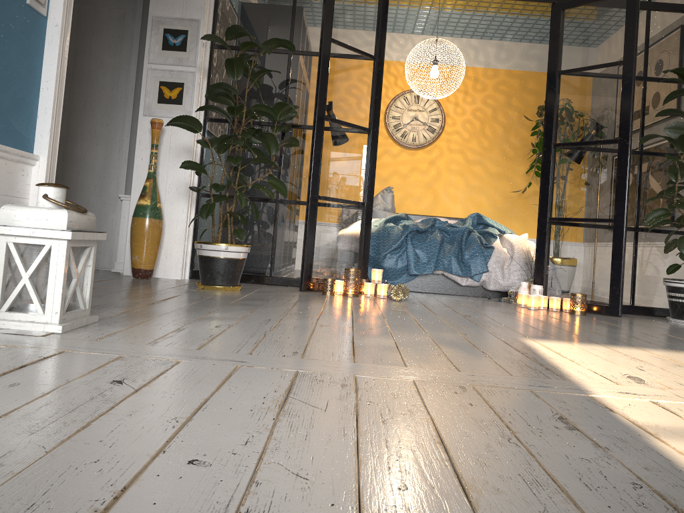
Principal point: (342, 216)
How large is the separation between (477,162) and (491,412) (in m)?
6.05

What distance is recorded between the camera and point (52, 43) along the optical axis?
228cm

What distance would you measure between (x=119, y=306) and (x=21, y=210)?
0.80 meters

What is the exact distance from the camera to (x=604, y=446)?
1149 mm

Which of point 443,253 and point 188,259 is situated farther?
point 443,253

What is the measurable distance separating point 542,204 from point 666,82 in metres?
1.33

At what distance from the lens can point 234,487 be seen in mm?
828

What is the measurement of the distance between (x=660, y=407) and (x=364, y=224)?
2.99m

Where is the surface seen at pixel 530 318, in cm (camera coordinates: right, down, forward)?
(112, 61, 352)

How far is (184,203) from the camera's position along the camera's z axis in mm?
4335

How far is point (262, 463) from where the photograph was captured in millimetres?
920

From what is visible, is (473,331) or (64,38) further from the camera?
(473,331)

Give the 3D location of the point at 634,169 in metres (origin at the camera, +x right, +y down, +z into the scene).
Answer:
(2.21, -0.35, 4.46)

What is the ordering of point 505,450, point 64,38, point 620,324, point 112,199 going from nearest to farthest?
point 505,450, point 64,38, point 620,324, point 112,199

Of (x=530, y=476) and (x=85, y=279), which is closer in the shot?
(x=530, y=476)

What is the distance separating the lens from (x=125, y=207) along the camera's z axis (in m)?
4.58

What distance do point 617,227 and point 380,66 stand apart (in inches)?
80.7

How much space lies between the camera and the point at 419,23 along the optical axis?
6871 millimetres

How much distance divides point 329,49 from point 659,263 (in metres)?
2.91

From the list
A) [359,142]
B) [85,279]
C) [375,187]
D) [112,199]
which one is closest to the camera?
[85,279]

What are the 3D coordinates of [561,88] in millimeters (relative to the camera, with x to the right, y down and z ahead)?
(1646, -957, 4432)

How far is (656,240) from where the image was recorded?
174 inches

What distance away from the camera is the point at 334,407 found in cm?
127
